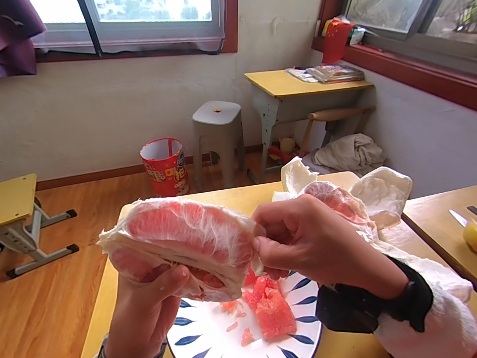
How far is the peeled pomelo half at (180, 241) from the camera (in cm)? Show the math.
Edges: (98, 235), (263, 269)
Real span: about 16.4 cm
Apparent span = sqrt((263 - 98)^2 + (269 - 235)^2) = 168 px
Focal length: about 210 px
Depth = focal length * real span / apparent span = 210 * 16.4 / 168 = 20.5 cm
